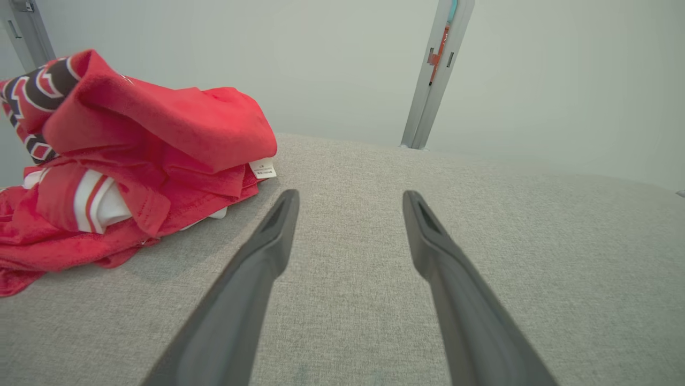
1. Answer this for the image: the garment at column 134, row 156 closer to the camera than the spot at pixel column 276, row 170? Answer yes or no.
yes
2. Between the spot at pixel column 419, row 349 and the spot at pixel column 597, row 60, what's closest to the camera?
the spot at pixel column 419, row 349
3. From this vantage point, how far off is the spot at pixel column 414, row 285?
8.8 inches
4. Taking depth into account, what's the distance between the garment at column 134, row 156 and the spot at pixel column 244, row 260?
7.2 inches
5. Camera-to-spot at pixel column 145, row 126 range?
6.2 inches
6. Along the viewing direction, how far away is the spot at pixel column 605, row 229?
12.8 inches
